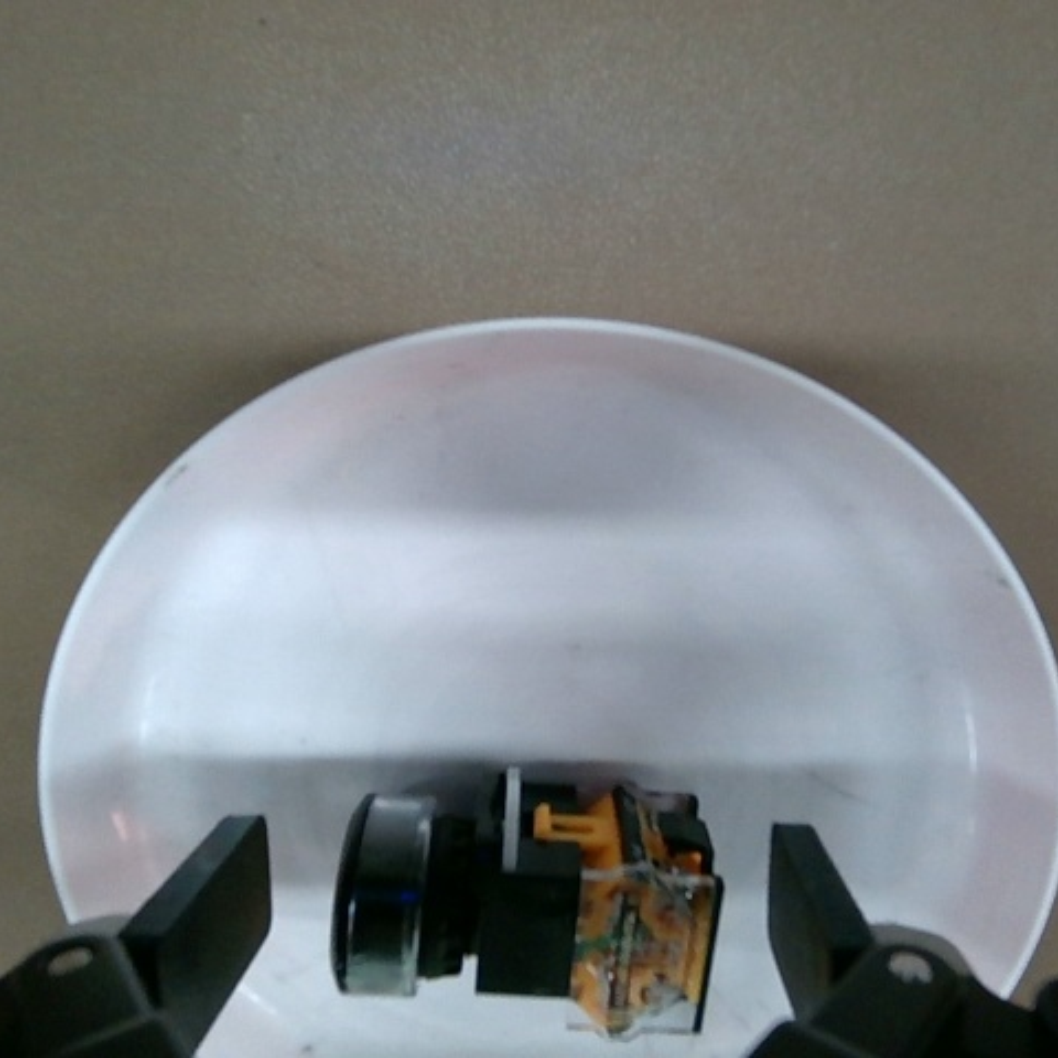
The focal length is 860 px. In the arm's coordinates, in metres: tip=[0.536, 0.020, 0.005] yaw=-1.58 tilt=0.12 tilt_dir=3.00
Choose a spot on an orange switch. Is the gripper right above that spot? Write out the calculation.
Orange switch: at (536, 913)
Where the gripper would land: (526, 843)
Offset right in the image ≈ 0.003 m
Offset up in the image ≈ -0.002 m
Image right, in the arm's axes = (cos(yaw), sin(yaw)) = (cos(-1.58), sin(-1.58)) = (-0.009, -1.000)
Image up, in the arm's axes = (-sin(yaw), cos(yaw)) = (1.000, -0.009)
Move = offset right × image right + offset up × image up = 0.003 × (-0.009, -1.000) + (-0.002) × (1.000, -0.009) = (-0.002, -0.003) m
Goal = tip + move = (0.536, 0.020) + (-0.002, -0.003) = (0.534, 0.017) m
Length of the move = √((-0.002)² + (-0.003)²) = 0.004 m
Lined up (within 0.02 m)? 0.004 < 0.02, so yes
